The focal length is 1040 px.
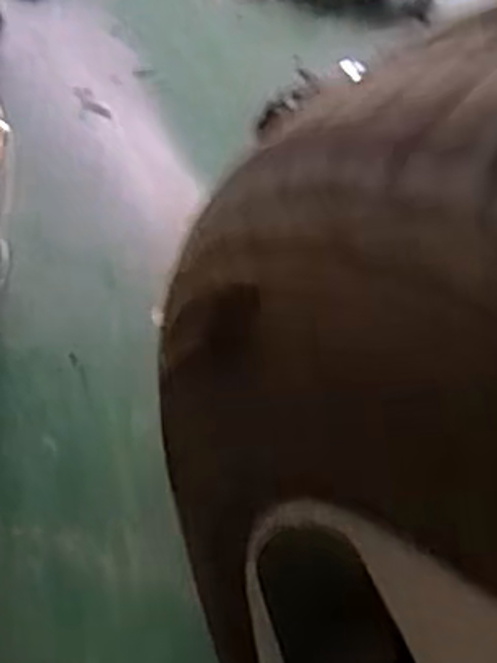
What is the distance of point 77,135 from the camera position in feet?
2.764

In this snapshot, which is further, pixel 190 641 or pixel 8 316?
pixel 8 316

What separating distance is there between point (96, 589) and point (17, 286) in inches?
9.00

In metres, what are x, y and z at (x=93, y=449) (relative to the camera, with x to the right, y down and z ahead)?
(-0.108, 0.081, 0.725)

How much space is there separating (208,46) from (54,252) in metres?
0.251

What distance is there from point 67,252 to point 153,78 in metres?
0.187

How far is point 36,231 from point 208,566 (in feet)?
1.420

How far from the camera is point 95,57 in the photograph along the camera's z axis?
884 mm

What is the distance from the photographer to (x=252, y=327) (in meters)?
0.254

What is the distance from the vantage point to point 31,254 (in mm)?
780

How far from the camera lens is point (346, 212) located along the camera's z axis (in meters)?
0.201

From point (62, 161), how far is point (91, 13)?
16.9 cm

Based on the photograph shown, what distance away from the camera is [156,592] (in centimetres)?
67.1

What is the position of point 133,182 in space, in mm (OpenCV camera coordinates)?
(-93, -120, 829)

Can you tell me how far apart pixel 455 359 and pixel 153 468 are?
0.570 metres

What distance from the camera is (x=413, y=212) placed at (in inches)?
7.09

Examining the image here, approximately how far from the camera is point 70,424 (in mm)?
731

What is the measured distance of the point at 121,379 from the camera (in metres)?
0.757

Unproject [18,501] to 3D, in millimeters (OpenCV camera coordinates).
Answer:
(-153, 112, 691)
